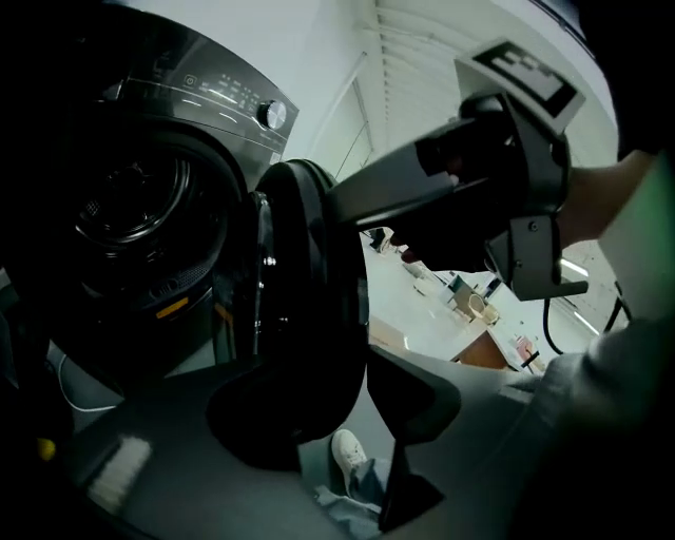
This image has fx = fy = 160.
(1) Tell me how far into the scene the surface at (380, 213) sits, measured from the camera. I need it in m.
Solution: 0.075
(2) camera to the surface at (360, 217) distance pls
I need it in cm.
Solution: 8.1
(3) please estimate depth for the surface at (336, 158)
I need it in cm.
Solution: 253.3
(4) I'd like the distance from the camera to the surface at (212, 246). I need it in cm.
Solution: 38.7
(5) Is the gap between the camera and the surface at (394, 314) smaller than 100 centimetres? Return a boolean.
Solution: False
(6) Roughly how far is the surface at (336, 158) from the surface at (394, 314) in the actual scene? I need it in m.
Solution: 2.782
